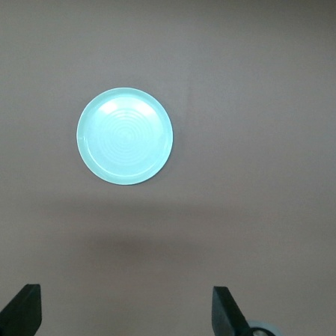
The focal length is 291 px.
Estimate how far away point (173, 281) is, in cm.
61.6
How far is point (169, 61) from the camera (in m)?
0.555
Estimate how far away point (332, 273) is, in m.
0.609
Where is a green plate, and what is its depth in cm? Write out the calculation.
Location: (125, 135)
Opposite edges: (76, 136), (173, 136)
Size in the image = 173 − 76 = 97 px
Real size ≈ 18.9 cm
Distance = focal length × real size / size in the image = 291 × 18.9 / 97 = 56.7 cm
